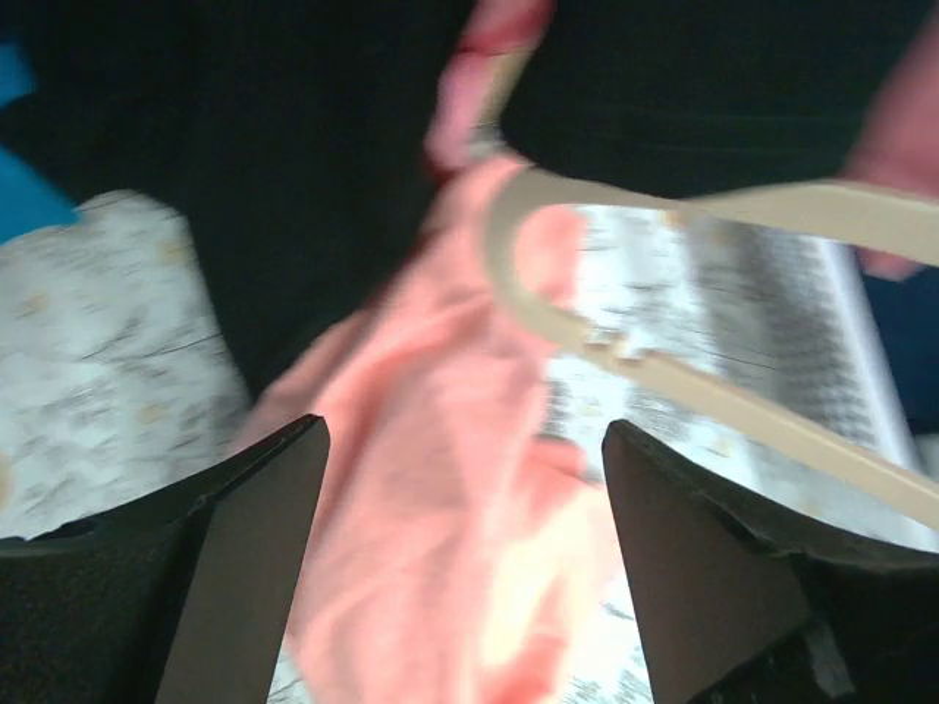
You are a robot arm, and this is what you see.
How far are the tips of the gripper jaws from the t-shirt near column 426, row 470 in cm? Tell me briefly. -> 11.6 centimeters, roughly.
